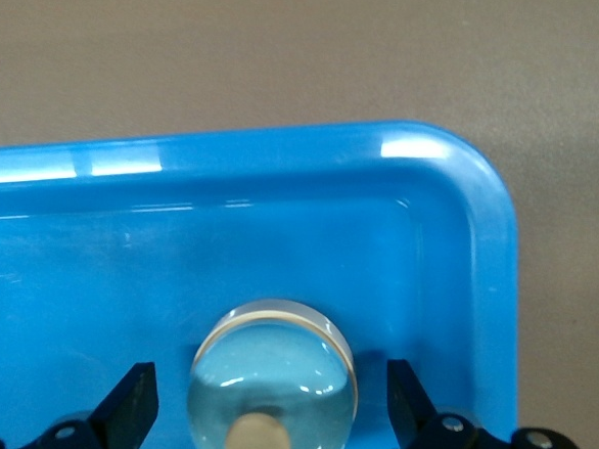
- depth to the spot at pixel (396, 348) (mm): 154
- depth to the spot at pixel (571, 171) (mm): 146
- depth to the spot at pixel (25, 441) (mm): 170
